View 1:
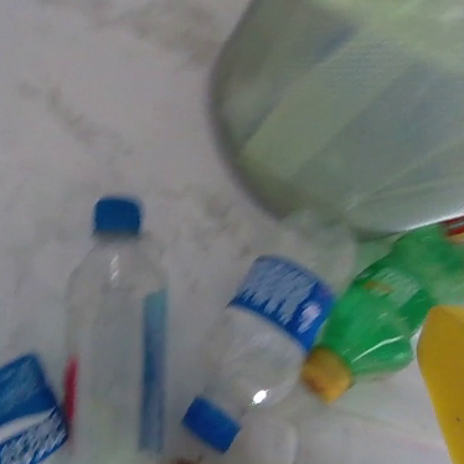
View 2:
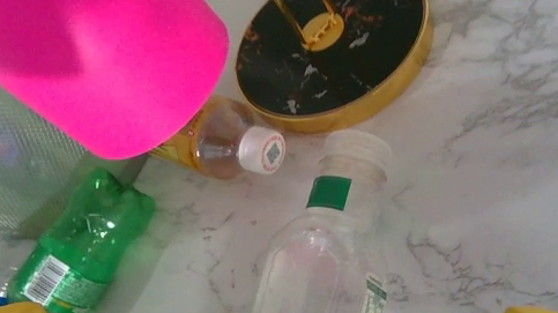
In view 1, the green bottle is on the right.
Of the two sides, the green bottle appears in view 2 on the left.
